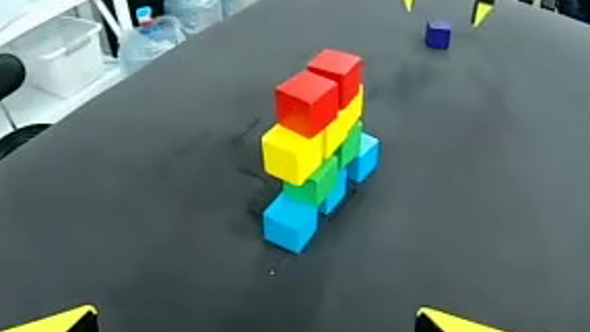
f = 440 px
[request] A hand reaching in from which edge of the photo is less likely to knock the small purple cube located at <438, 31>, right or left?
[reply] Left
[request] In the camera image, which one lacks the other on its left side: the small purple cube located at <438, 31> or the yellow cube located at <291, 155>?
[reply] The yellow cube
[request] If objects were handed over in order from the top of the image to the bottom, which of the blue cube located at <287, 219> or the small purple cube located at <438, 31> would be handed over first?
[reply] The small purple cube
